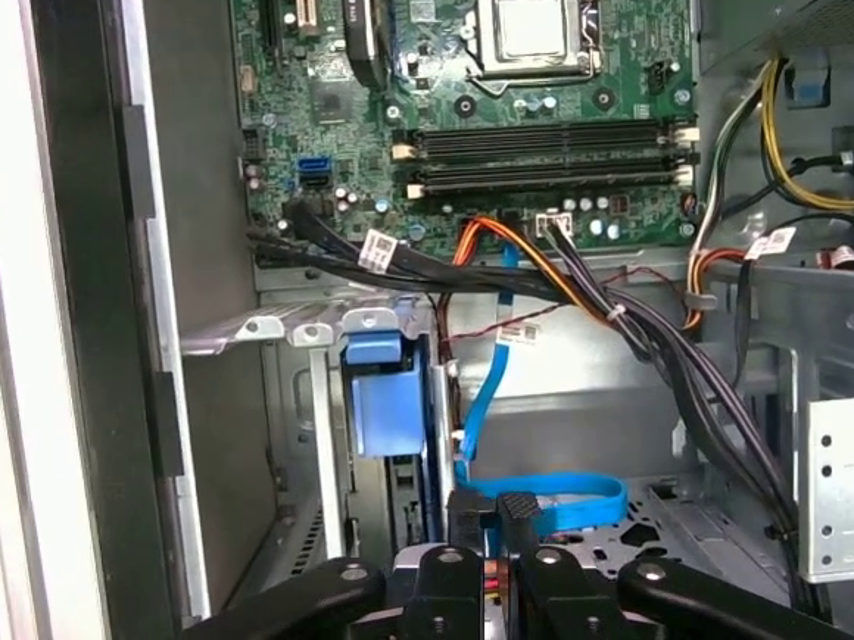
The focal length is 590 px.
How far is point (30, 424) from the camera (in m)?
0.341
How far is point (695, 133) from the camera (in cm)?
30.3
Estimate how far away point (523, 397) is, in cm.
35.0
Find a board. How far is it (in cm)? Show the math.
Location: (305, 109)
Edge pixels: (239, 95), (692, 95)
Size in pixels = 692 - 239 = 453 px
True size ≈ 24.5 cm
Depth = focal length * true size / size in pixels = 590 * 24.5 / 453 = 31.9 cm
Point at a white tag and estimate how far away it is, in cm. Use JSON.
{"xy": [377, 249], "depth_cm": 24.8}
